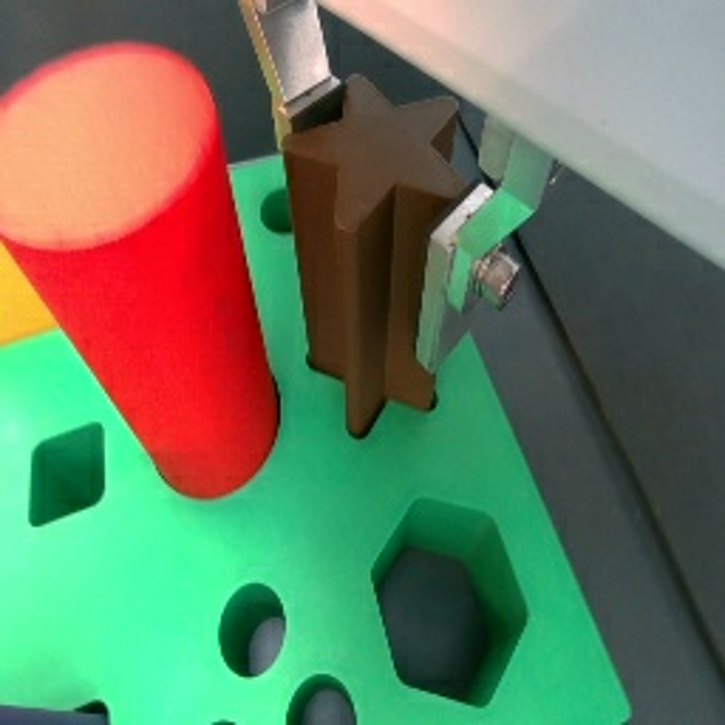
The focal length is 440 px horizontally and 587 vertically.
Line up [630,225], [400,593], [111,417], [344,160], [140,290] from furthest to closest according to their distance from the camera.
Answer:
[630,225] > [400,593] > [111,417] > [344,160] > [140,290]

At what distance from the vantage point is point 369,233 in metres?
0.117

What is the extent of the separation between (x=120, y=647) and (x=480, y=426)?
0.141 meters

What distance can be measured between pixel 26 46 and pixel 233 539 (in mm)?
270

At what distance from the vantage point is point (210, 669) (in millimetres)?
142

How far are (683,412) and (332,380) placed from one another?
163mm

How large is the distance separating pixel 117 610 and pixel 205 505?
0.037m

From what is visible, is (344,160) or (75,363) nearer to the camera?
(344,160)

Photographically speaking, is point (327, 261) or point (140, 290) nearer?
point (140, 290)

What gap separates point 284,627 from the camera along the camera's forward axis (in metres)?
0.175

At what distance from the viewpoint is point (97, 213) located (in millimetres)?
85

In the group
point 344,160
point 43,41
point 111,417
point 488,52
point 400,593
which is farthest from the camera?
point 43,41

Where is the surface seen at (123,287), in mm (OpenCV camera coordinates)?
(-48, -12, 91)

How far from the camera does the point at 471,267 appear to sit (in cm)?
10.5

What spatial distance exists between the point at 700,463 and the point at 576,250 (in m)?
0.104

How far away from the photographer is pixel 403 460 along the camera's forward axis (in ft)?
0.563

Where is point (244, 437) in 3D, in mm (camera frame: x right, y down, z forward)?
(-37, 19, 151)

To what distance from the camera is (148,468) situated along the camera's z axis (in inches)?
6.65

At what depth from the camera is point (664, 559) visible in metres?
0.206

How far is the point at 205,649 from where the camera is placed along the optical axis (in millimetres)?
144

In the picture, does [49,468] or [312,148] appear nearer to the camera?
[312,148]

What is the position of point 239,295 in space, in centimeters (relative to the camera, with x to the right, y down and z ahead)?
(-3.1, -1.4, 12.1)

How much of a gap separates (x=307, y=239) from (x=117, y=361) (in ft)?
0.213
